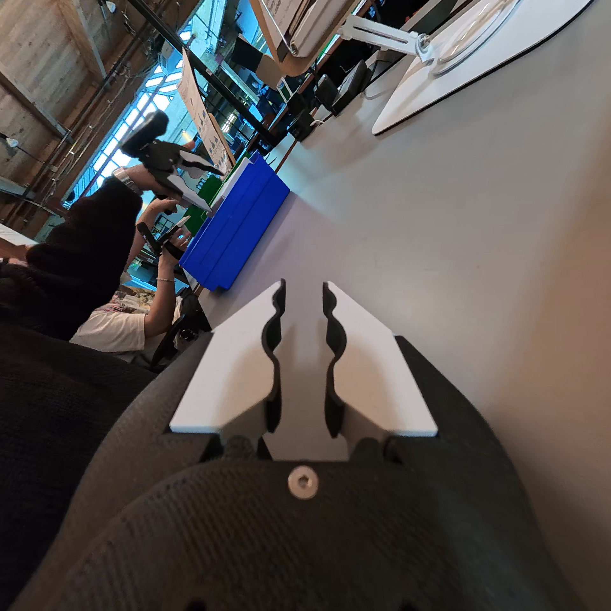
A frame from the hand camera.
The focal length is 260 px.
what's the gap in depth from pixel (312, 14) to pixel (49, 31)
=> Approx. 312.2 cm
Could you check if the ribbed blue block at (238, 227) is closer to the camera than 90 cm? (Y/N)
=> Y
Which object lies further away from the lens, the counter at (463, 264) or pixel (224, 405)?
=> The counter at (463, 264)
Measure the straight-line distance from the counter at (463, 264) to pixel (37, 463).
=> Approx. 32.2 cm
